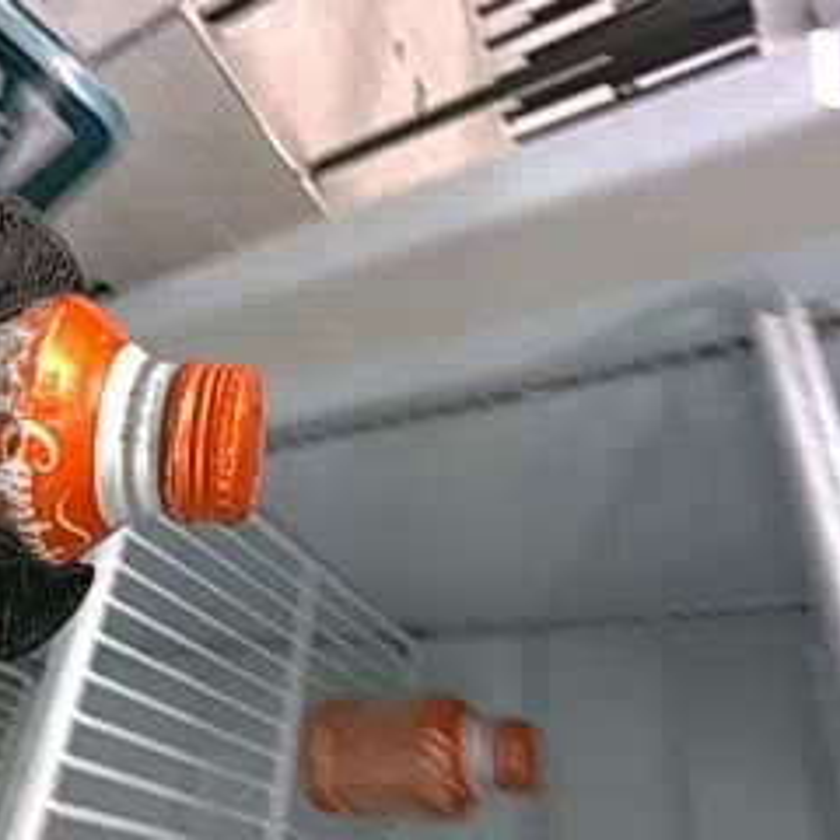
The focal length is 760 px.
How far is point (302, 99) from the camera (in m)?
1.244
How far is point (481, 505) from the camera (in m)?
0.430
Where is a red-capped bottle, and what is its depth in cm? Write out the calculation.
Location: (407, 761)
Opposite edges: (302, 757), (540, 757)
Size in the image = 540 - 302 = 238 px
Physical size: about 13.1 cm
Depth = focal length * physical size / size in the image = 760 * 13.1 / 238 = 41.8 cm
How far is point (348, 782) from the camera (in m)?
0.414
